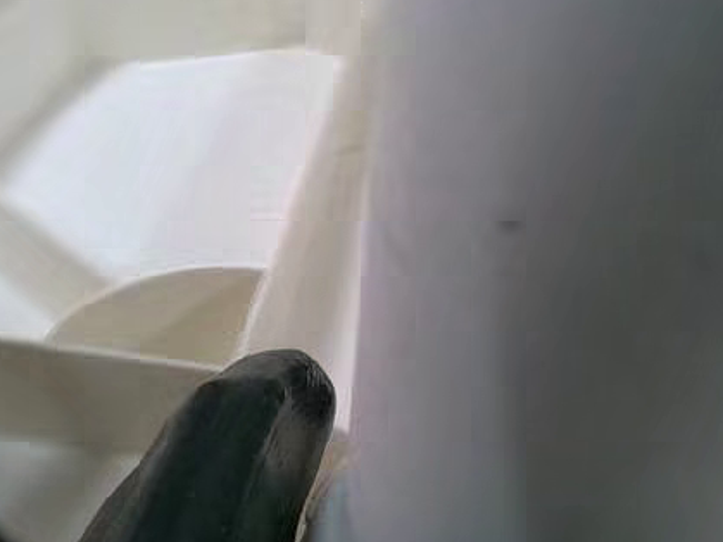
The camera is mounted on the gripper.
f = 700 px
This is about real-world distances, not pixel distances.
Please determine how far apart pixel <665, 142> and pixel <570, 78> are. Approximately 0.7 cm.
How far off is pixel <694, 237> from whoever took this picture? Approximately 4.5 cm.
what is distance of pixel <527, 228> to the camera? Approximately 4.8 cm.
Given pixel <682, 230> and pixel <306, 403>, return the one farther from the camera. Pixel <306, 403>.
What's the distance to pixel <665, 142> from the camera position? Approximately 4.3 cm.
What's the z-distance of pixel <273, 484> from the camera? Approximately 6.7 cm.
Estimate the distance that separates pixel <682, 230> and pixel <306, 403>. Approximately 4.9 cm.
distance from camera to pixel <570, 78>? Approximately 4.3 cm.
